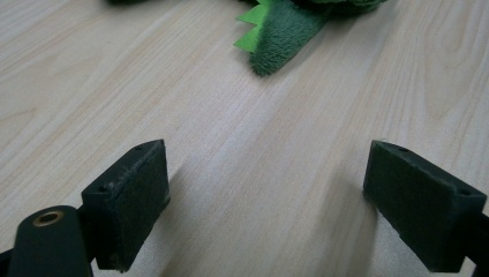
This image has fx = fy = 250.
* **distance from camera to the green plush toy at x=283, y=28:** 12.7 cm
